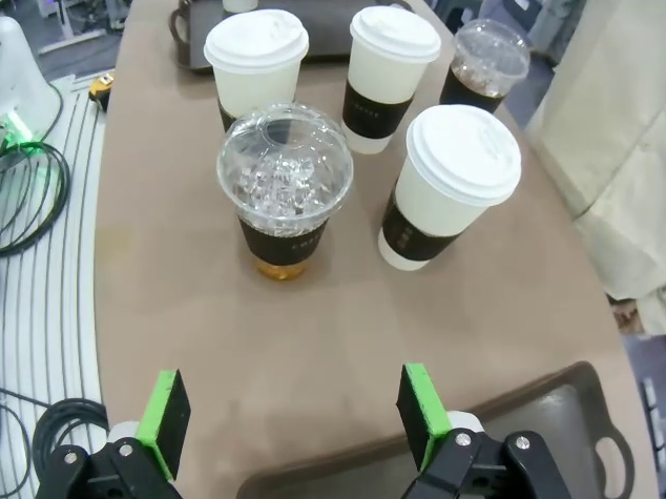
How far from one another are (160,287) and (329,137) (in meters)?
0.226

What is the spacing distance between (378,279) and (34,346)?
488mm

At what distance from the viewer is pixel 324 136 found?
0.233 m

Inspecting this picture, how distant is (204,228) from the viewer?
0.378 metres

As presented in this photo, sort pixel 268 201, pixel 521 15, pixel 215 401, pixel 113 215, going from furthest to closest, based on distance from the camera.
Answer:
pixel 521 15 → pixel 113 215 → pixel 215 401 → pixel 268 201

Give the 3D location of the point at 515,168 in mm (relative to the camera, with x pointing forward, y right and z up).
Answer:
(247, 130, 58)

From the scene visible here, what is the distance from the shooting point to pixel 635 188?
37.6 centimetres

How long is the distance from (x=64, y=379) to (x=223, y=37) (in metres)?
0.465

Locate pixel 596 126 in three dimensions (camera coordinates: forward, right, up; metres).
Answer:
(0.406, 0.352, 0.167)

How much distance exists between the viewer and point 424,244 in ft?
1.059

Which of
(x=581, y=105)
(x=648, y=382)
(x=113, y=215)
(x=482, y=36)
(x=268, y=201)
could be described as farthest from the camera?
(x=648, y=382)

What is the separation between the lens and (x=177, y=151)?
0.417 meters

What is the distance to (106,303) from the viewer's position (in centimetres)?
32.7

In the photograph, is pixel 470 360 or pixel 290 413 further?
pixel 470 360

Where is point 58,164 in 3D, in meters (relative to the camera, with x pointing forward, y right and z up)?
(0.539, -0.486, 0.154)

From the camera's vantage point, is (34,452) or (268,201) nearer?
(268,201)

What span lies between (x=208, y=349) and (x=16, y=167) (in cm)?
58.0

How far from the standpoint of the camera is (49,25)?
6.068 feet

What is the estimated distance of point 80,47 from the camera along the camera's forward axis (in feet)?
5.857

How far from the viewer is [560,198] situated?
0.478 m

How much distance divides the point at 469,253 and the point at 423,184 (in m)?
0.178

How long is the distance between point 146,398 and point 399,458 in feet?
0.765

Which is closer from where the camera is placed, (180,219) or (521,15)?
(180,219)
